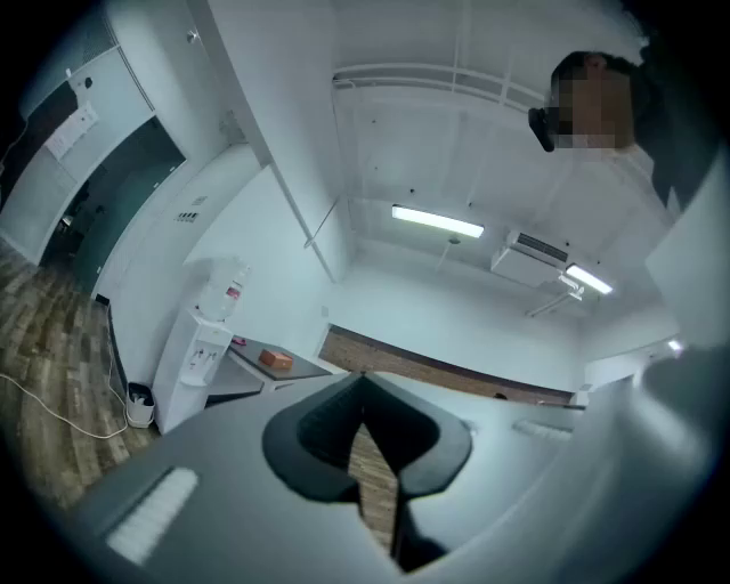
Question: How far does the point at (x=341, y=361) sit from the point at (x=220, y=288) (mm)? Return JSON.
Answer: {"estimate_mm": 2310}

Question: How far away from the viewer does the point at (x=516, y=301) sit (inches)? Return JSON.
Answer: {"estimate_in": 103.0}

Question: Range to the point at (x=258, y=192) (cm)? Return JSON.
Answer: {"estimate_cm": 113.6}

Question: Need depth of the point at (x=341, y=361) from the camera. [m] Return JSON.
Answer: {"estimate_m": 2.778}

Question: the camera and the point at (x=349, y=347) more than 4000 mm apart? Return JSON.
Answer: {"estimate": false}

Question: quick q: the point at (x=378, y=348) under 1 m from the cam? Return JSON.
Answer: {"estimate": false}

